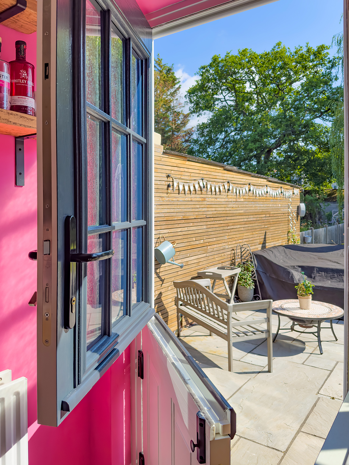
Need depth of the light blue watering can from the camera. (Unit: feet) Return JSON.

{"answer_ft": 14.2}

